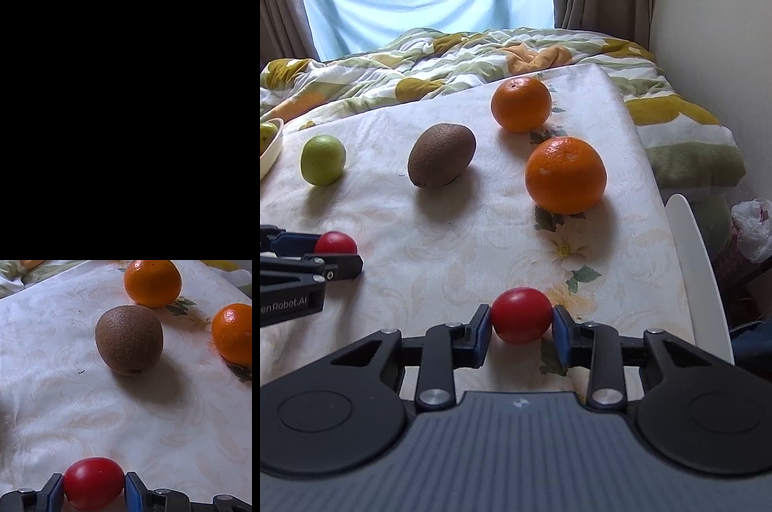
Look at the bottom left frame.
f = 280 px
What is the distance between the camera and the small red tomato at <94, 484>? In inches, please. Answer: Roughly 5.1 in.
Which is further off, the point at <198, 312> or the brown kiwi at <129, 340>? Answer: The point at <198, 312>.
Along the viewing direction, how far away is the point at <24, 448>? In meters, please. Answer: Roughly 0.172 m.
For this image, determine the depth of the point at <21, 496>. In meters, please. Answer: Roughly 0.095 m.
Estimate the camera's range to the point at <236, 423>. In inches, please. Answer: Roughly 7.8 in.
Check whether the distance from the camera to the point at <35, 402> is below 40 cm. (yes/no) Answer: Yes.
